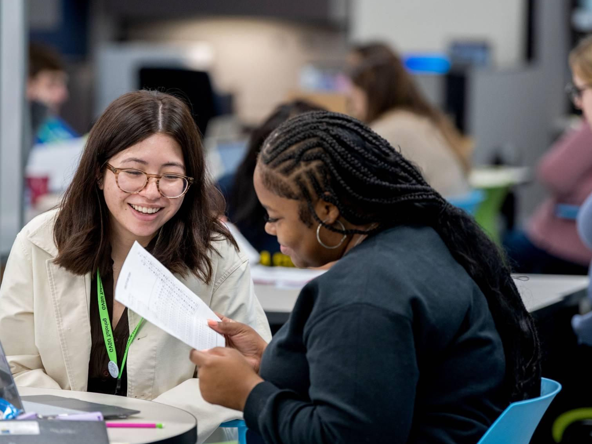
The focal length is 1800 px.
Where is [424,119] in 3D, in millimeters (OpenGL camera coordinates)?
(556, 443, -7776)

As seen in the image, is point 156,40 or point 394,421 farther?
point 156,40

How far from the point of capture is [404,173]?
275cm

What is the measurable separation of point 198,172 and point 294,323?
103 centimetres

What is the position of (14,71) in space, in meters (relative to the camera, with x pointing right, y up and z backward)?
(-0.74, 0.40, -4.73)

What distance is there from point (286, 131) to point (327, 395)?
503mm

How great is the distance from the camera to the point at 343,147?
105 inches

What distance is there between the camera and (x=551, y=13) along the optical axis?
13197mm

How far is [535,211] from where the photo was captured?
526 inches

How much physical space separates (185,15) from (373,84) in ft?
28.0

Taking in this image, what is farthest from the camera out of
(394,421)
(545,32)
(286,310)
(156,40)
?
(156,40)

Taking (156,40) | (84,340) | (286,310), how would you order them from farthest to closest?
(156,40) → (286,310) → (84,340)

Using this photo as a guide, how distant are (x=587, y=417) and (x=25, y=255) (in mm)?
2003

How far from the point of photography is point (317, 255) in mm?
2767

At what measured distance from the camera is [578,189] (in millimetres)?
8183

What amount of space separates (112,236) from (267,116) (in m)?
2.28

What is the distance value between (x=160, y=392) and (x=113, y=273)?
27 centimetres

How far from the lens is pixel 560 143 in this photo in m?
9.43

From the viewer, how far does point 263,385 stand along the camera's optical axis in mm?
2616

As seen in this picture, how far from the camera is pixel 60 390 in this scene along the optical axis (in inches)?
126

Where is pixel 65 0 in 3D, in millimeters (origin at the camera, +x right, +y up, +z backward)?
(-1990, 1910, -15479)

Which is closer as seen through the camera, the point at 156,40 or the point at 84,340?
the point at 84,340

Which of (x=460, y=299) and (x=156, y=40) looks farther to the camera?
(x=156, y=40)
